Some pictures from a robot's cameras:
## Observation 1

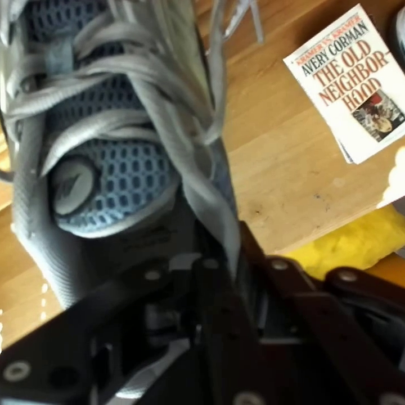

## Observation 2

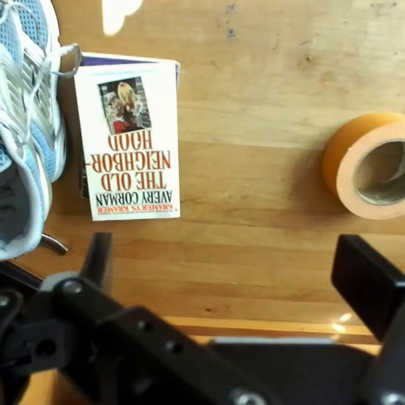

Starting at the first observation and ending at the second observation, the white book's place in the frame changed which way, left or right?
left
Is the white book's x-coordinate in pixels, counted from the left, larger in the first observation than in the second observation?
yes
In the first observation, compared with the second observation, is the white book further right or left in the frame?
right
